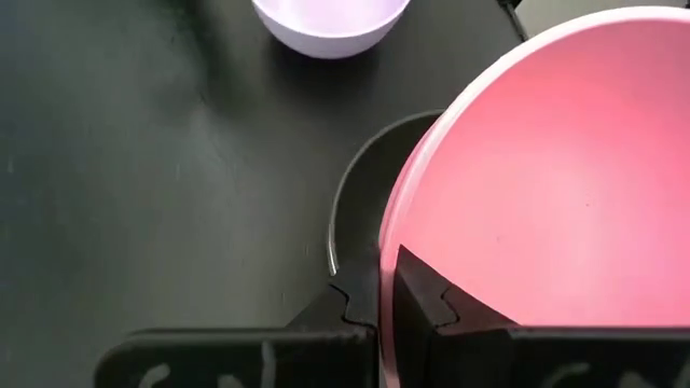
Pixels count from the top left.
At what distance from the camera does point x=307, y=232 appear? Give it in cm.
31.0 cm

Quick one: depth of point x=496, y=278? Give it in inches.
5.6 in

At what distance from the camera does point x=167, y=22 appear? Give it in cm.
34.4 cm

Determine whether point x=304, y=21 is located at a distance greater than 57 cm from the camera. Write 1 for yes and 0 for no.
0

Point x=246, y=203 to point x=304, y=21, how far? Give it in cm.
18.9 cm

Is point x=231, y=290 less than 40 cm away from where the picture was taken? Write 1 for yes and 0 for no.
1

